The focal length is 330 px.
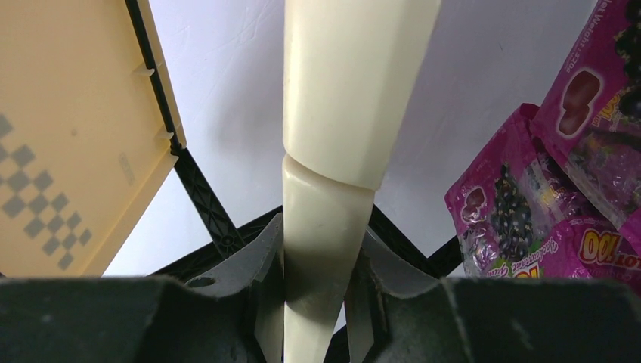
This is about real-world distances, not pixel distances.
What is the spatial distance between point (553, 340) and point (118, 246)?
1.126 ft

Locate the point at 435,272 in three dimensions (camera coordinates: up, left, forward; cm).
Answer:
(-9.0, -11.7, 32.8)

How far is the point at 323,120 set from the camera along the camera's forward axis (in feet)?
0.23

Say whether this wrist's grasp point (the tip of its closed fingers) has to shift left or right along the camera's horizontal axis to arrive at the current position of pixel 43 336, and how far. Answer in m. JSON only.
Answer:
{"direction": "left", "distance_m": 0.024}

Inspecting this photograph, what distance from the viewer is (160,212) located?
1.611ft

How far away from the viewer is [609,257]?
0.647 ft

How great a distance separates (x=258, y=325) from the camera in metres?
0.07

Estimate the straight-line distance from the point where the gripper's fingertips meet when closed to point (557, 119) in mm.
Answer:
173

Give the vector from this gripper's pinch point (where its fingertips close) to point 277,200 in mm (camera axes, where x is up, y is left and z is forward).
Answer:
(-8, 59, 324)

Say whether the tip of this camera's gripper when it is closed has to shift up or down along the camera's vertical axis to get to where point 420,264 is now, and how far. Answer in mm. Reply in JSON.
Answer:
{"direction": "down", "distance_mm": 66}

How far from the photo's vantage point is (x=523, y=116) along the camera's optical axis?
0.25 metres

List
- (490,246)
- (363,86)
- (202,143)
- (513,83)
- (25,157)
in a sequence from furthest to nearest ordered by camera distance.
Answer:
(202,143)
(513,83)
(490,246)
(25,157)
(363,86)

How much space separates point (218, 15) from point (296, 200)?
416mm

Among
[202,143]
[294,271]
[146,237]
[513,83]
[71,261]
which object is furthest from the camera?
[146,237]

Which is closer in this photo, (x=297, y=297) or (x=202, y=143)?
(x=297, y=297)

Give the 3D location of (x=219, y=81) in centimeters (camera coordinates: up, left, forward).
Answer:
(13.6, 13.3, 43.8)

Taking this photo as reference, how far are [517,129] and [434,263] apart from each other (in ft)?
0.51

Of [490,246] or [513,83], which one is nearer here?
[490,246]

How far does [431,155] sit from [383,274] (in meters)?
0.39

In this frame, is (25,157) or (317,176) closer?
(317,176)

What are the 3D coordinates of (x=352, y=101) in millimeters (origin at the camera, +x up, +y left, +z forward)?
(16, -7, 65)

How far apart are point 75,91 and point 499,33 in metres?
0.43

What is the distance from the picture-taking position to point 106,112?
261 millimetres

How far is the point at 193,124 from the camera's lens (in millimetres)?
455

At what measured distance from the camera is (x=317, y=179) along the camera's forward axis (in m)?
0.08

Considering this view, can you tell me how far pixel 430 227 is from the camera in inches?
18.19
